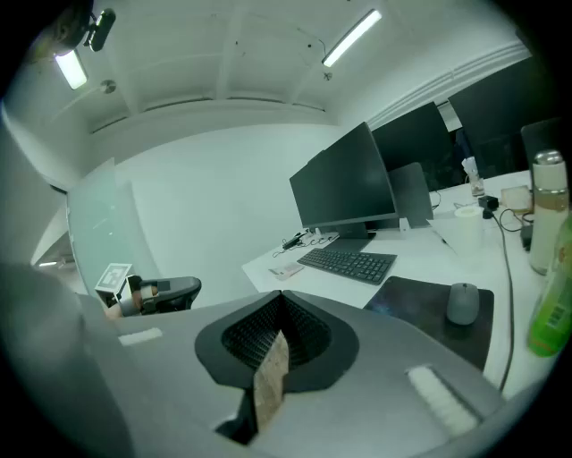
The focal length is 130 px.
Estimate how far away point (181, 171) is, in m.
1.419
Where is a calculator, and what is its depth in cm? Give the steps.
Location: (289, 267)
Opposite edges: (273, 275), (303, 267)
Size in pixels = √((303 - 273)² + (275 - 267)²) = 31 px
Physical size ≈ 14.3 cm
Depth = focal length × physical size / size in pixels = 130 × 14.3 / 31 = 60.0 cm
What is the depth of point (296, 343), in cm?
8.1
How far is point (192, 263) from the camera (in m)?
1.349
